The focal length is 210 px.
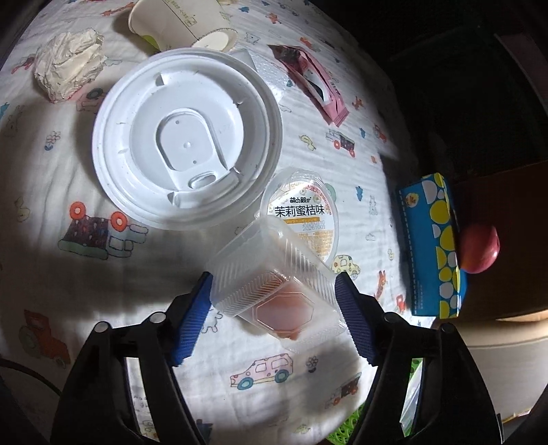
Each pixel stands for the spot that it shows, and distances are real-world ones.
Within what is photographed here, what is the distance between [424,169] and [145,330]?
65.4cm

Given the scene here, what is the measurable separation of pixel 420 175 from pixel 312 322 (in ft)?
1.641

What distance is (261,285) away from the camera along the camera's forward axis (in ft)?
0.317

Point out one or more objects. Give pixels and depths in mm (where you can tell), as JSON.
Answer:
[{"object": "paper cup", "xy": [178, 24]}, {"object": "cartoon cloth", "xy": [85, 308]}, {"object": "jelly cup", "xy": [303, 215], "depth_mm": 131}, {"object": "big white lid", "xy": [186, 136], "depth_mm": 93}, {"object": "crumpled paper ball", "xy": [67, 67]}, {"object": "clear plastic box", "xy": [274, 291]}]

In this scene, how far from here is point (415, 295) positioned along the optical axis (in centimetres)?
27.3

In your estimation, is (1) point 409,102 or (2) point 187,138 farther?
(1) point 409,102

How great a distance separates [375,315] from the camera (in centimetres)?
7.5

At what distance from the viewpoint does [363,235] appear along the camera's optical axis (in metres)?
0.221

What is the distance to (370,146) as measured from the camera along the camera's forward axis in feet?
0.914

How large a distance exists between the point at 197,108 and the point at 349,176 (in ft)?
0.607

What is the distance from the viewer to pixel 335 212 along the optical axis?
0.488 feet

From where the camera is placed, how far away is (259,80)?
8.3 cm

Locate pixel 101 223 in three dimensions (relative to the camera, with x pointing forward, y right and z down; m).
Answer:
(0.087, -0.096, 0.001)

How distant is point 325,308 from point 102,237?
0.434 feet

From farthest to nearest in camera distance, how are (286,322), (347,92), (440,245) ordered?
(347,92) → (440,245) → (286,322)

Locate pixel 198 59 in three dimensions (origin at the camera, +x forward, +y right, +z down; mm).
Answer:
(66, -33, -69)

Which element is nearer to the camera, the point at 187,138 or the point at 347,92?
the point at 187,138

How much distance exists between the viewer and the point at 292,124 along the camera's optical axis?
0.618 feet
